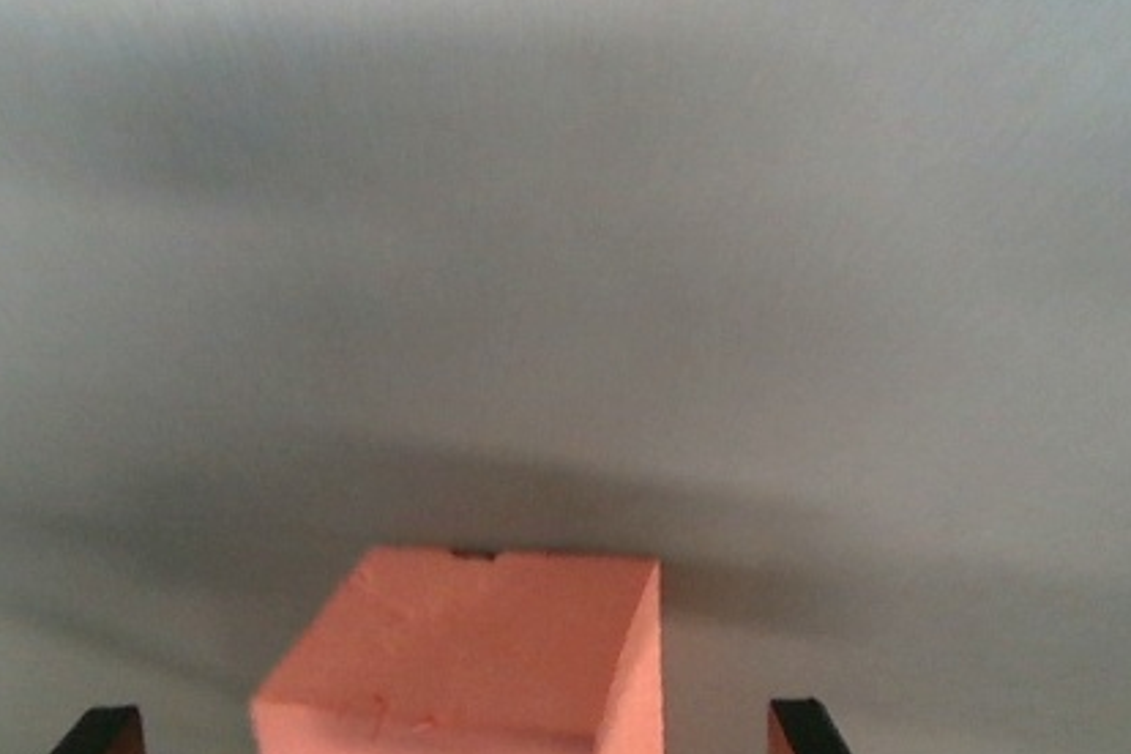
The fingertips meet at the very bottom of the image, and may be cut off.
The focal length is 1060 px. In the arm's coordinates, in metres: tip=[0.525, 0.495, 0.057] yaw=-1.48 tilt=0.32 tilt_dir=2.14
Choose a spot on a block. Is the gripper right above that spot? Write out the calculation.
Block: at (457, 730)
Going straight down, the gripper lands at: (474, 694)
Gap right in the image ≈ 0.000 m
Gap up in the image ≈ -0.001 m
Image right, in the arm's axes = (cos(yaw), sin(yaw)) = (cos(-1.48), sin(-1.48)) = (0.091, -0.996)
Image up, in the arm's axes = (-sin(yaw), cos(yaw)) = (0.996, 0.091)
Move = gap right · image right + gap up · image up = 0.000 · (0.091, -0.996) + (-0.001) · (0.996, 0.091) = (-0.001, 0.000) m
Goal = tip + move = (0.525, 0.495) + (-0.001, 0.000) = (0.524, 0.495) m
Length of the move = √((-0.001)² + 0.000²) = 0.001 m
Lined up (within 0.02 m)? 0.001 < 0.02, so yes
